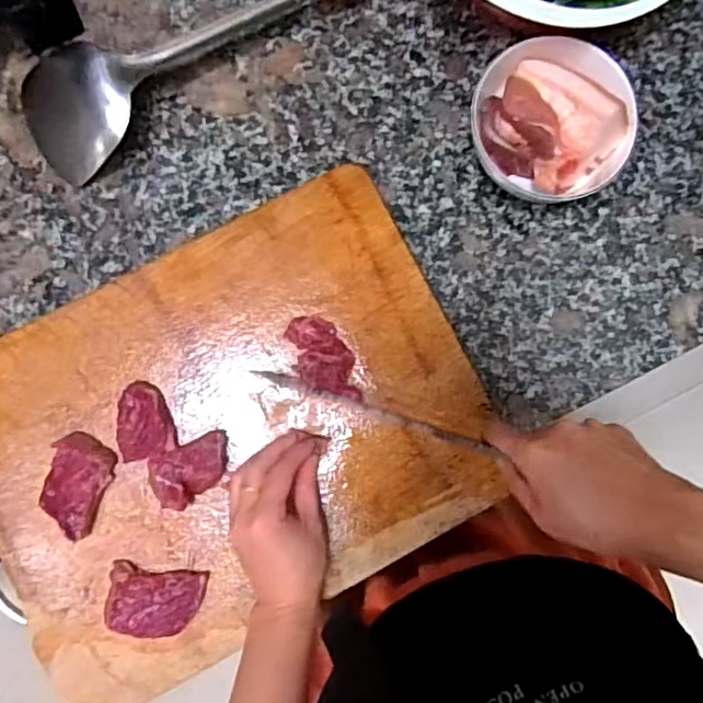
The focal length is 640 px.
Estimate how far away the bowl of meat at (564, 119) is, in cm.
51.4
